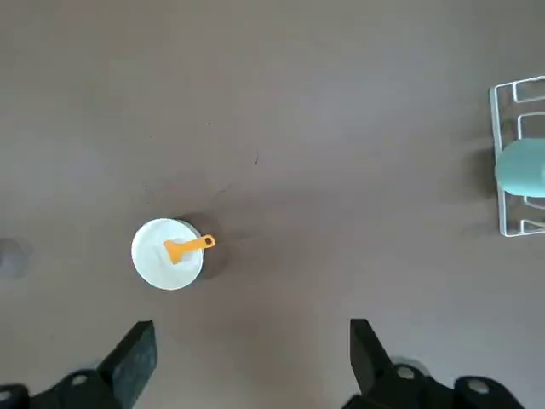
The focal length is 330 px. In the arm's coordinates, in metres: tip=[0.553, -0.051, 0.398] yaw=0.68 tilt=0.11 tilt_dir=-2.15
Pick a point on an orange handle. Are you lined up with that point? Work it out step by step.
Orange handle: pixel (176, 250)
Going straight down, the gripper lands at: (294, 203)
Gap right in the image ≈ -0.197 m
Gap up in the image ≈ -0.078 m
Image right, in the arm's axes = (cos(yaw), sin(yaw)) = (cos(0.68), sin(0.68)) = (0.778, 0.629)
Image up, in the arm's axes = (-sin(yaw), cos(yaw)) = (-0.629, 0.778)
Move = gap right · image right + gap up · image up = -0.197 · (0.778, 0.629) + (-0.078) · (-0.629, 0.778) = (-0.104, -0.185) m
Target = tip + move = (0.553, -0.051) + (-0.104, -0.185) = (0.449, -0.236) m
Length of the move = √((-0.104)² + (-0.185)²) = 0.212 m
Lined up (within 0.02 m)? 0.212 ≥ 0.02, so no
